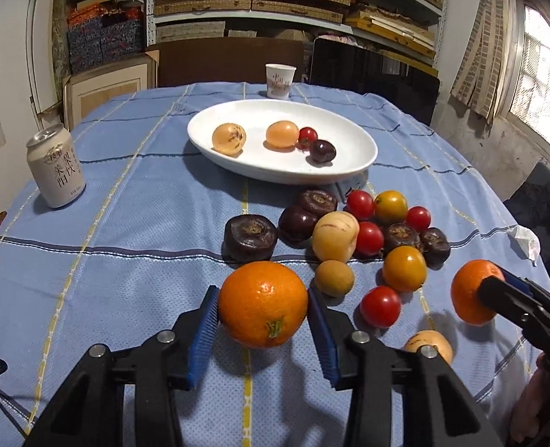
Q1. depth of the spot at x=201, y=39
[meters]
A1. The camera sees the spot at x=201, y=39 at a depth of 0.965 meters.

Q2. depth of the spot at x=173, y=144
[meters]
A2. The camera sees the spot at x=173, y=144 at a depth of 0.308 meters.

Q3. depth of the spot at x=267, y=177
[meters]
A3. The camera sees the spot at x=267, y=177 at a depth of 0.227 meters.

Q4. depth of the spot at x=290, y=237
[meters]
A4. The camera sees the spot at x=290, y=237 at a depth of 0.198 meters.

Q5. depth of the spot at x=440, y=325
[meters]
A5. The camera sees the spot at x=440, y=325 at a depth of 0.154 meters.

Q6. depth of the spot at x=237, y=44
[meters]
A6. The camera sees the spot at x=237, y=44 at a depth of 1.026 meters.

